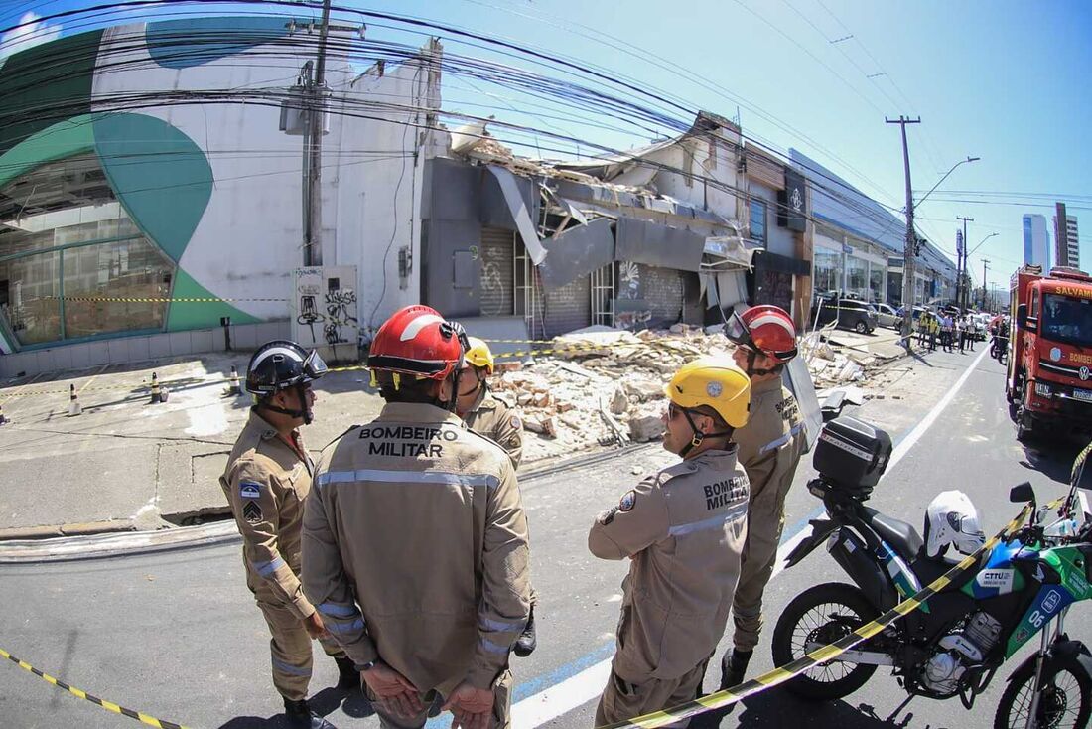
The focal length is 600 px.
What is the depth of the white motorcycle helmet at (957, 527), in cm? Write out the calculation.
Opposite edges: (943, 491), (942, 556)
Real span ≈ 29.4 cm
Apparent span = √((943 − 942)² + (556 − 491)²) = 65 px
Depth = focal length × real span / apparent span = 600 × 29.4 / 65 = 271.4 cm
